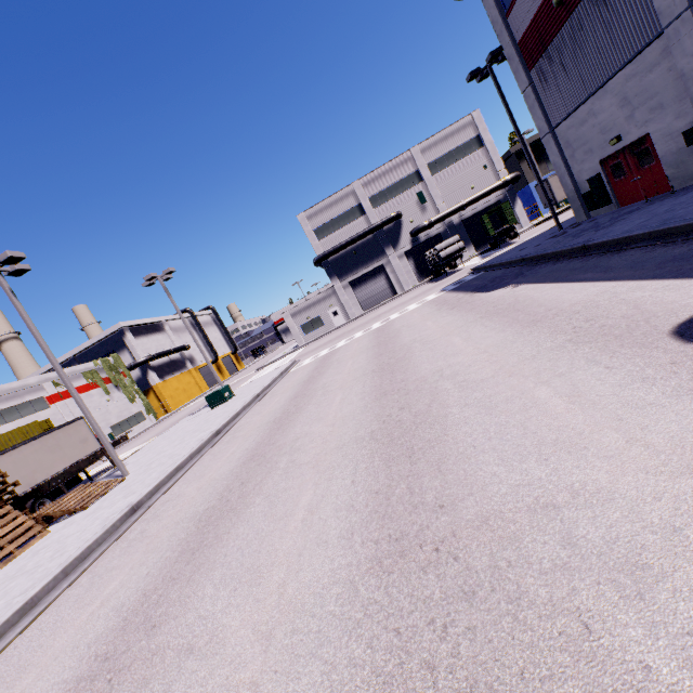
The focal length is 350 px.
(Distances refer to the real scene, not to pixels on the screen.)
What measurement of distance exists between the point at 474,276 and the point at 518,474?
67.5 ft

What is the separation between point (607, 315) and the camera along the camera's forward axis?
19.9ft

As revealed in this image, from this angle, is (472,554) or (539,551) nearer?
(539,551)

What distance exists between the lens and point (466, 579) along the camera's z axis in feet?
8.85

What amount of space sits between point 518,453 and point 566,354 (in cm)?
250

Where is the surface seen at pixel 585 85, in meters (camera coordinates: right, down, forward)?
(10.09, -11.05, 14.65)

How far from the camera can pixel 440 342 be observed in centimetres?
1030

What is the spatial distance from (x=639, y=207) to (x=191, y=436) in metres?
21.2

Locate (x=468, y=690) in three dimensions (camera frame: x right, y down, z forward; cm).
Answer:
(71, 202, 203)

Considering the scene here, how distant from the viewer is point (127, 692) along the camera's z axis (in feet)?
11.1

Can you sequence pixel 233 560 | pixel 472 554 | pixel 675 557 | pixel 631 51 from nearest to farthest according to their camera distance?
1. pixel 675 557
2. pixel 472 554
3. pixel 233 560
4. pixel 631 51

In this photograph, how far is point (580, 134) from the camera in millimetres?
16172

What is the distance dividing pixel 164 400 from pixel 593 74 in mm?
59391

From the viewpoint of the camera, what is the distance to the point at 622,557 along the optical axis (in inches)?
90.2

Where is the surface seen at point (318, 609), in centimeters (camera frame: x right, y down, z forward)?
(-25, 239, 316)

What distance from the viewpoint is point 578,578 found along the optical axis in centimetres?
230

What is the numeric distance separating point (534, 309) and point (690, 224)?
3.76 metres

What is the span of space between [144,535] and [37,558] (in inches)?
173

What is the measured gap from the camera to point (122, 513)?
8.90 meters

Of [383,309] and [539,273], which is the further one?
[383,309]

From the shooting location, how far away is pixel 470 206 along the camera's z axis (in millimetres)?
42812

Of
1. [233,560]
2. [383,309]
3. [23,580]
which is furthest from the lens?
[383,309]

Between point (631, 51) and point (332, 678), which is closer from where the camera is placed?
point (332, 678)
